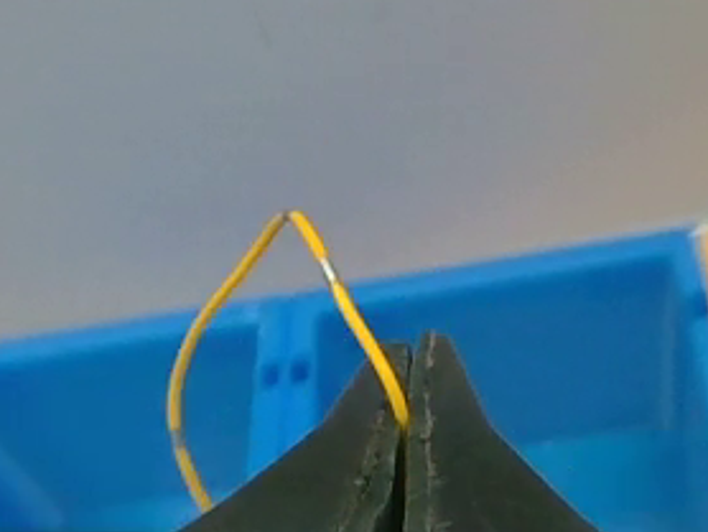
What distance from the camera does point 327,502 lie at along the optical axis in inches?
3.44

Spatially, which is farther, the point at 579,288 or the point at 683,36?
the point at 683,36

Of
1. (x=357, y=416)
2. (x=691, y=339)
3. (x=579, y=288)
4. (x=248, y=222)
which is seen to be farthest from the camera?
(x=248, y=222)

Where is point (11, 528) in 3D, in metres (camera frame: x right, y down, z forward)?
(-0.145, 0.111, 0.445)

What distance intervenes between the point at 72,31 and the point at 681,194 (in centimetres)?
28.9

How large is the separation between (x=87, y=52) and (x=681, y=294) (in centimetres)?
24.5

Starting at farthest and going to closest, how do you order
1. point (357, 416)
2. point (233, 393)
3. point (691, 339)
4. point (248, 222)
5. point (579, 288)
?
point (248, 222) → point (233, 393) → point (579, 288) → point (691, 339) → point (357, 416)

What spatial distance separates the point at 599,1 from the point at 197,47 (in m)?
0.164

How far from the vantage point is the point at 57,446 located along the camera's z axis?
43.7 centimetres

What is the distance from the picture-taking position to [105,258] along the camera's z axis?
476mm

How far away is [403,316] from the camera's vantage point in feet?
1.304

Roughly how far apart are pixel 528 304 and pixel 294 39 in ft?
0.461

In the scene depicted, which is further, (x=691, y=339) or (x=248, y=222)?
(x=248, y=222)

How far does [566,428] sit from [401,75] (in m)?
0.169

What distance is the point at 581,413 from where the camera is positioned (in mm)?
429

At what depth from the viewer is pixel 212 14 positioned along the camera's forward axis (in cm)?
39.2

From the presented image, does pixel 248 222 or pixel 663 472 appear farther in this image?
pixel 248 222

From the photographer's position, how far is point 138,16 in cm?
39.0

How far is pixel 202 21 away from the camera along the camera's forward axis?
1.293ft

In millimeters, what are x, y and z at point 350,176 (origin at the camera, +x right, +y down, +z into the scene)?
(-1, -40, 455)

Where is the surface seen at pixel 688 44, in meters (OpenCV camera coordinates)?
(0.145, -0.096, 0.422)

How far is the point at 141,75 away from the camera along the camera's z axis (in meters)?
0.409

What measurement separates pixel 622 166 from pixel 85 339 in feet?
0.824
